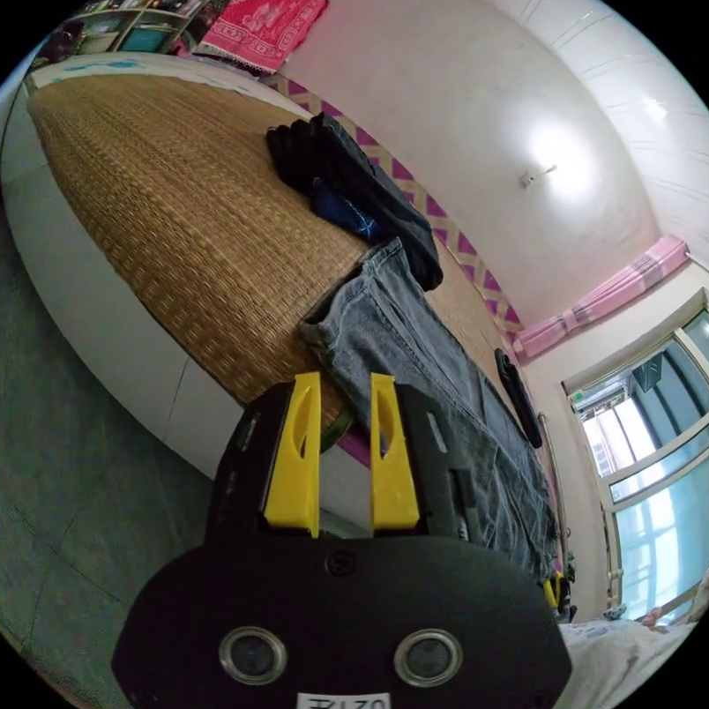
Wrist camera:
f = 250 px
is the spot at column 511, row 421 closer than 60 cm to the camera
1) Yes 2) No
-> 2)
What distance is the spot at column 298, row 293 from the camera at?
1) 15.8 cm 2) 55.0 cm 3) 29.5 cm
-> 3)
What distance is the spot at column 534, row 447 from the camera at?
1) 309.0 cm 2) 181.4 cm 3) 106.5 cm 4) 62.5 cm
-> 3)
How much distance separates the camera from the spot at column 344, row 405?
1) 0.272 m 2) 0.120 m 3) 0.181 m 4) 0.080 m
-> 1)
